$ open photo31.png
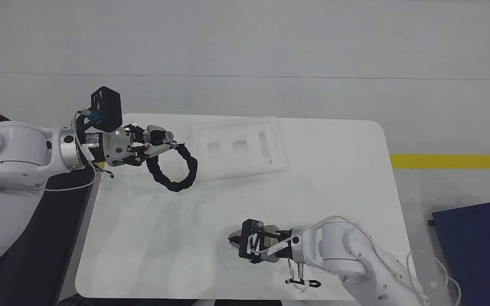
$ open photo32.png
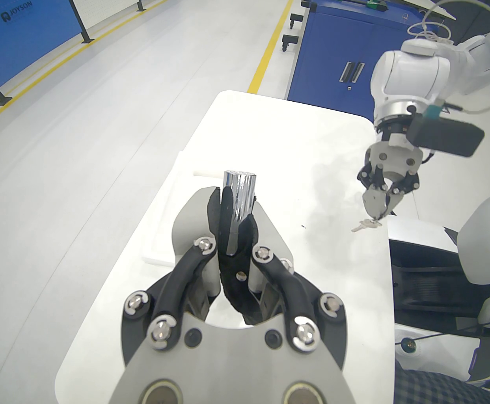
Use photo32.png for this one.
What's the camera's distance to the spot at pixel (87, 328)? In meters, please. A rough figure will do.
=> 0.3
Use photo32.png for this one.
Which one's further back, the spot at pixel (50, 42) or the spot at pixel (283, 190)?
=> spot at pixel (50, 42)
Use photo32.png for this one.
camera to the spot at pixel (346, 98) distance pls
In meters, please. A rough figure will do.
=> 1.2
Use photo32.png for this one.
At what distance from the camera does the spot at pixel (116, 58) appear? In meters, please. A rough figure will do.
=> 2.1
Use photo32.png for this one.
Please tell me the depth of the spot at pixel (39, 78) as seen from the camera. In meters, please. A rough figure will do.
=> 1.9
